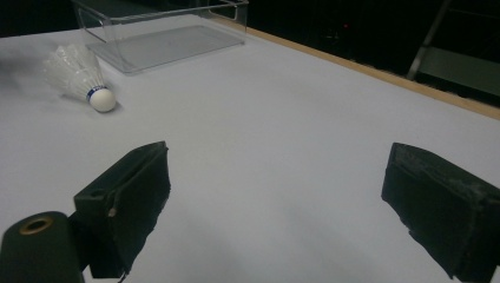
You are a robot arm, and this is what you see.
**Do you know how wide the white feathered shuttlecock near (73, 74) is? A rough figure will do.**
About 53 millimeters, judging by the image.

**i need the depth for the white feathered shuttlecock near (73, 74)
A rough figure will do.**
It's 286 millimeters away.

